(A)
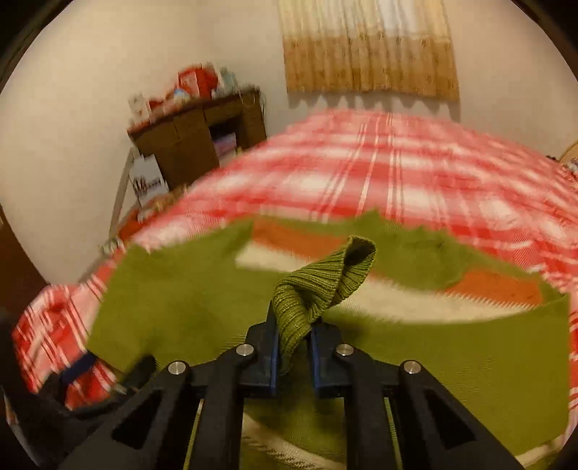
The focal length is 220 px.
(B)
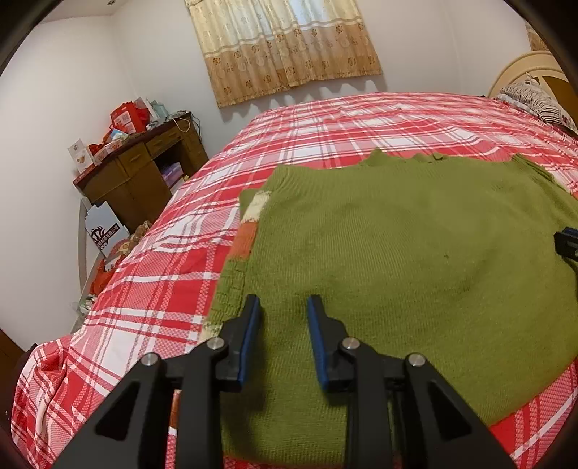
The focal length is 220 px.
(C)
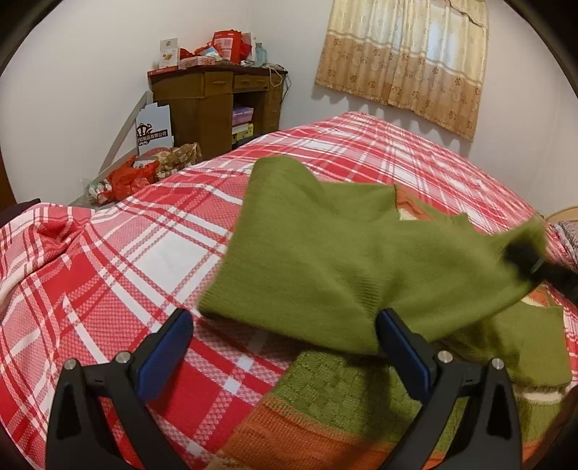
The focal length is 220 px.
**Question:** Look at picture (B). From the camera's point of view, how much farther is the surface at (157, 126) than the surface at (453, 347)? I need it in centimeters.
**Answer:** about 125.8 cm

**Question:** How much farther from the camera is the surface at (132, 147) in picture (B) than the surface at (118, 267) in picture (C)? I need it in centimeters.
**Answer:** 97.0 cm

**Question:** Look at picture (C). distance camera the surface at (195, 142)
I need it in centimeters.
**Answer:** about 124.9 cm

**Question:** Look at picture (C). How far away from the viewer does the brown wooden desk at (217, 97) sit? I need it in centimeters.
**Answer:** about 114.3 cm

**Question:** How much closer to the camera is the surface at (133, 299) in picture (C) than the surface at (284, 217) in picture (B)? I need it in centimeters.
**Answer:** 6.2 cm

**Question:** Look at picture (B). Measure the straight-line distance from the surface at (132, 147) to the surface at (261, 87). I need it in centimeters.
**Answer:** about 117.3 cm

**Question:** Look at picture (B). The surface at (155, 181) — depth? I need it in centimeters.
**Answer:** about 130.3 cm

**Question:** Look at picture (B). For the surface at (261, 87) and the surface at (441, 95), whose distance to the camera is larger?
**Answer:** the surface at (261, 87)

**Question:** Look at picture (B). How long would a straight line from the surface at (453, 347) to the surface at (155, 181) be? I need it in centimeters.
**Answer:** about 163.7 cm

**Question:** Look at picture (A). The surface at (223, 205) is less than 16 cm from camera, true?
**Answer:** no

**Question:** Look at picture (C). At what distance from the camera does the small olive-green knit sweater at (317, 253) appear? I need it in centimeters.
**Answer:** about 11.8 cm

